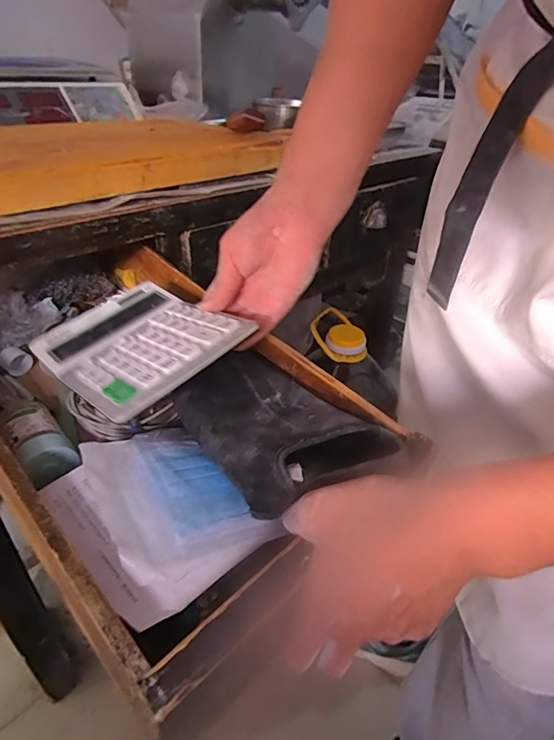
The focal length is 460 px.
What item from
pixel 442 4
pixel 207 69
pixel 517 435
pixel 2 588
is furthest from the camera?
pixel 207 69

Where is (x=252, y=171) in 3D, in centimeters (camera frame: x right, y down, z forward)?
(-3.4, -27.8, 64.5)

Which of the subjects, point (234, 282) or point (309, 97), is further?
point (234, 282)

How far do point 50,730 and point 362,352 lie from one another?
0.93 meters

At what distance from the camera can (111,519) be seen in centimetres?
31.2

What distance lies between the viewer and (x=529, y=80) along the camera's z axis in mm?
305

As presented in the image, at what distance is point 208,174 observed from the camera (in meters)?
0.60

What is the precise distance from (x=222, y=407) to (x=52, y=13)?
1.14 metres

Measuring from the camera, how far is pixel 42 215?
1.555 ft

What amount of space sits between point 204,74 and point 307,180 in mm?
742

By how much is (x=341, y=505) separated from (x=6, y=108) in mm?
883

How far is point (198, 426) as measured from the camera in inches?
14.72

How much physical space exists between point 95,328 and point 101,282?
18.3cm

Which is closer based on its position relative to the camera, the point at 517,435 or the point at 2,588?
the point at 517,435

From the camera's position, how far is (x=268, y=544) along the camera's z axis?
0.34m

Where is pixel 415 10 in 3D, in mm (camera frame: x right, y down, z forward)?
(102, -266, 343)

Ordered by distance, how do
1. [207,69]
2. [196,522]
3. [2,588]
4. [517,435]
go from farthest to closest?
[207,69] → [2,588] → [517,435] → [196,522]

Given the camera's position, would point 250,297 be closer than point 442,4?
No

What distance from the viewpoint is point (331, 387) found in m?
0.43

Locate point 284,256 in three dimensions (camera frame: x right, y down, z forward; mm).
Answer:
(6, -102, 414)

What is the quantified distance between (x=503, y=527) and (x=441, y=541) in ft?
0.10

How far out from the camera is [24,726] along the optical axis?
2.619 feet

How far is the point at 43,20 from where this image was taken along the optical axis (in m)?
1.02
